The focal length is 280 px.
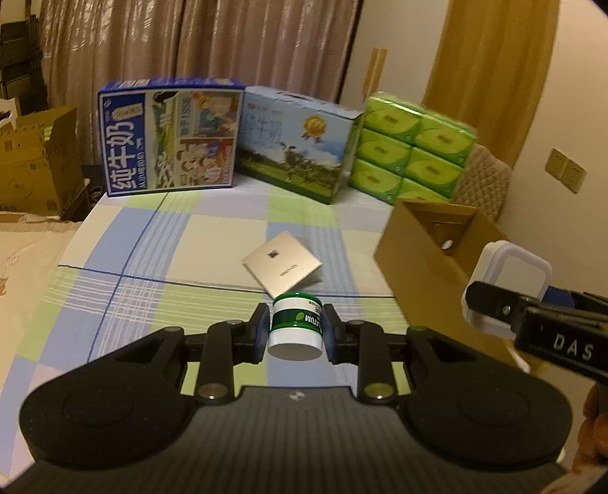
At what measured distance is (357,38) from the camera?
3.709 ft

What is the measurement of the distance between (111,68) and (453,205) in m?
1.668

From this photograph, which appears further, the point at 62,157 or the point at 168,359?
the point at 62,157

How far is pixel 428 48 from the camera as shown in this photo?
61.4 cm

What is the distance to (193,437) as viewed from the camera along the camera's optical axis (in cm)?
4.3

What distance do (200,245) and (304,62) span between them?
1.229 metres

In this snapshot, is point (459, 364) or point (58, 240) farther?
point (58, 240)

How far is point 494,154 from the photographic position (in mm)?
787

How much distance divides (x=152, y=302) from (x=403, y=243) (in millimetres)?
372

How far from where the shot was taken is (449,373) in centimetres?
6.1

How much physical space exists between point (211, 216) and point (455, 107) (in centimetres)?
73.8

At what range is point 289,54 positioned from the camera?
1.200 metres

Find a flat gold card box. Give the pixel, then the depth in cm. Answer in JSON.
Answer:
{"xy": [282, 263], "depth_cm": 41.5}

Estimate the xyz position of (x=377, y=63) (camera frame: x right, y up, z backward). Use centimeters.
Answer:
(31.2, 67.8, -90.4)

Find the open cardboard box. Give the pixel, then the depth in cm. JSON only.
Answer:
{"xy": [426, 258], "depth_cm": 35.6}

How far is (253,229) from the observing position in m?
0.503

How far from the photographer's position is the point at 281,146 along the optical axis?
582 mm

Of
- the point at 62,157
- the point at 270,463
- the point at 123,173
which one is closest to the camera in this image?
the point at 270,463

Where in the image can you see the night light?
(507,283)

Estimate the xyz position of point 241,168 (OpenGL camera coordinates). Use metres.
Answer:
(-0.129, 0.170, -0.649)
